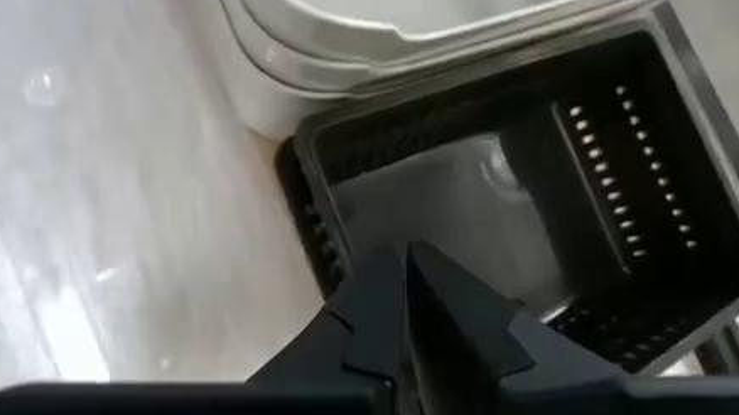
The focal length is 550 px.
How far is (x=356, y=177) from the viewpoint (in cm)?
28.0

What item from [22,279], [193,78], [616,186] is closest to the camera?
[22,279]

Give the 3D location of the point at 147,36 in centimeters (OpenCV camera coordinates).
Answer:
(-11.1, -8.6, 27.1)

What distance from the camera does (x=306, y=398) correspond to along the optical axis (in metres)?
0.036

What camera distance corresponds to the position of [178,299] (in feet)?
0.841

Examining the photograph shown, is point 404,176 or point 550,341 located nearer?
point 550,341

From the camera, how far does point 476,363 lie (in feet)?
0.229

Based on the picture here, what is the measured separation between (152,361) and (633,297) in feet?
0.799

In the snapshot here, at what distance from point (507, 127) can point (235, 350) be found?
0.186 meters

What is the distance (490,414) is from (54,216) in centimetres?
24.0

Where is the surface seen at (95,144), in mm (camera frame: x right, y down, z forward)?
(-129, -30, 256)

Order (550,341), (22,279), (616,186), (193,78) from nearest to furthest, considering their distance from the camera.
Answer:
1. (550,341)
2. (22,279)
3. (193,78)
4. (616,186)

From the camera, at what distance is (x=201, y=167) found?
268mm

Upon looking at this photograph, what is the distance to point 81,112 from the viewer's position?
0.257 meters

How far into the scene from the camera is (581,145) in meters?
0.318

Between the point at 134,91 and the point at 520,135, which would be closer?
the point at 134,91

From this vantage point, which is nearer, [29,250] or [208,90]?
[29,250]

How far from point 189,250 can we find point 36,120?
3.63 inches

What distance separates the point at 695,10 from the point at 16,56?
65.17 inches

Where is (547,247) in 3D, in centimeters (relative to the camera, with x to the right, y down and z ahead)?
(9.9, 2.2, 30.8)

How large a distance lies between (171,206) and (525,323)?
220mm

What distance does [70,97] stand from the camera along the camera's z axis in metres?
0.256

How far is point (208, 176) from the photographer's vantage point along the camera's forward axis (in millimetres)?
269
